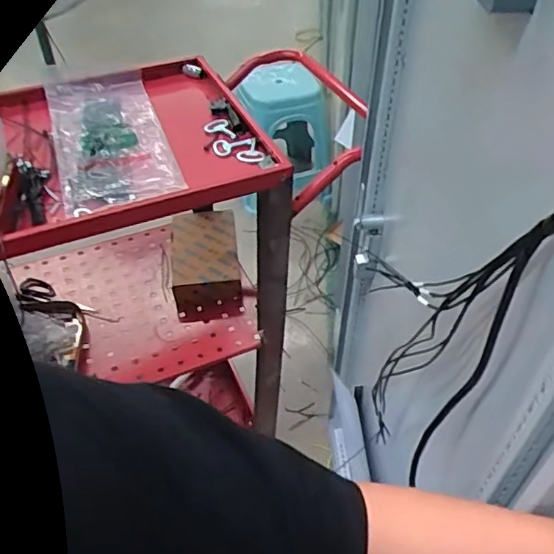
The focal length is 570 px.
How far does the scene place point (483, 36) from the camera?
0.579 meters

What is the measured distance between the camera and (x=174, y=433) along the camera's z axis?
0.979 ft

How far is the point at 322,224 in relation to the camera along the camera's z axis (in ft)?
6.962

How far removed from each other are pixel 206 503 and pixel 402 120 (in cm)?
58.8

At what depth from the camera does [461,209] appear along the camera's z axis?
79.3 cm

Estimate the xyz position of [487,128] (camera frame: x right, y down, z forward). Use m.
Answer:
(0.256, -0.181, 0.690)

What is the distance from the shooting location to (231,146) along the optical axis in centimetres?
85.8

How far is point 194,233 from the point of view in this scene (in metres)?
1.151

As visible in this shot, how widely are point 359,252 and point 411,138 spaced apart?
0.689 ft

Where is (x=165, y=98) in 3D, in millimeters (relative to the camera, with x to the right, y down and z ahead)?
(-188, -301, 958)

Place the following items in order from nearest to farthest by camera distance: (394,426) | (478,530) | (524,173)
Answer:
1. (478,530)
2. (524,173)
3. (394,426)

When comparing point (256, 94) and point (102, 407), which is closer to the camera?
point (102, 407)

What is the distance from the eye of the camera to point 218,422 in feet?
1.075

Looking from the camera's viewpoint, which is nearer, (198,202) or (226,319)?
(198,202)

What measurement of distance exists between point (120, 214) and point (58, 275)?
458 mm

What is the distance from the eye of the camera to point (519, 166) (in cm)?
72.2

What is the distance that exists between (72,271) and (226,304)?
315 millimetres

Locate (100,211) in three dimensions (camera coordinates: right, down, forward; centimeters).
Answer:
(-22.8, -8.5, 73.2)

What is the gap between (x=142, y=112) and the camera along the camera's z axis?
931 mm

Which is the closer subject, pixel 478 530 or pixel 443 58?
pixel 478 530

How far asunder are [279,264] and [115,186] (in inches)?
10.80

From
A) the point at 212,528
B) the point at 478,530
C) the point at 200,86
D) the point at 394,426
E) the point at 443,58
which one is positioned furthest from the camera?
the point at 200,86

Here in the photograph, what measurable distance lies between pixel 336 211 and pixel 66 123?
1.325 m
